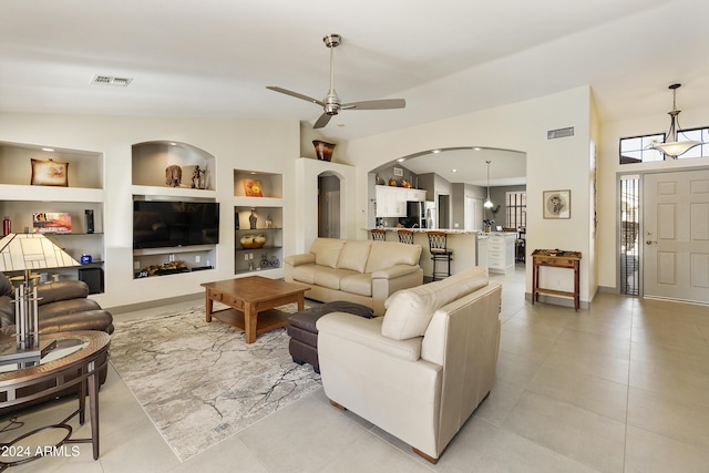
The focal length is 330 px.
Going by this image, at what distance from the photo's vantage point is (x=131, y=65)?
329 cm

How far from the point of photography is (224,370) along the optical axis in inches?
114

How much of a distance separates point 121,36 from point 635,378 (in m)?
5.14

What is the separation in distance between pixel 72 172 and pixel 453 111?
19.2 feet

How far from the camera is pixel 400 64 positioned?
4.11 m

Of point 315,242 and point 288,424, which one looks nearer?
point 288,424

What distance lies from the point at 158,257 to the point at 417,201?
7.31 metres

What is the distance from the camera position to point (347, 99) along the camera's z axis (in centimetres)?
527

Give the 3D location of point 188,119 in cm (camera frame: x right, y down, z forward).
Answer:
(-262, -186, 525)

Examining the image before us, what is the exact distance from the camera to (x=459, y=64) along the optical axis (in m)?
4.19

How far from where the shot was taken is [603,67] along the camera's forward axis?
401cm

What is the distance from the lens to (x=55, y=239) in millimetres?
4371

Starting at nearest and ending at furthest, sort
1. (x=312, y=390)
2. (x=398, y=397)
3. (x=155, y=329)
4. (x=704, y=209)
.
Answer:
1. (x=398, y=397)
2. (x=312, y=390)
3. (x=155, y=329)
4. (x=704, y=209)

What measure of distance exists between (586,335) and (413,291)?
3.06 metres

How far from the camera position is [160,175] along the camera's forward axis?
5.43 m

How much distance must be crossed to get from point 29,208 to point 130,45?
287 centimetres

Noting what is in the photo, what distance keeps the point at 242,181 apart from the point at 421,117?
3590 mm

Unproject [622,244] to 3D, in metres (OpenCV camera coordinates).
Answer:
(4.59, 0.13, 5.68)

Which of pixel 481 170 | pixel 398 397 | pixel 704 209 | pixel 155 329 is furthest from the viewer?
pixel 481 170

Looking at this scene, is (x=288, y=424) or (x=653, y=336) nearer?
(x=288, y=424)

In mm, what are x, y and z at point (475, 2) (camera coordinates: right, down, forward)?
(1042, -2007, 2846)

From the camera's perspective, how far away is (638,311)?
4633 millimetres

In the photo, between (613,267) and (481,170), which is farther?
(481,170)
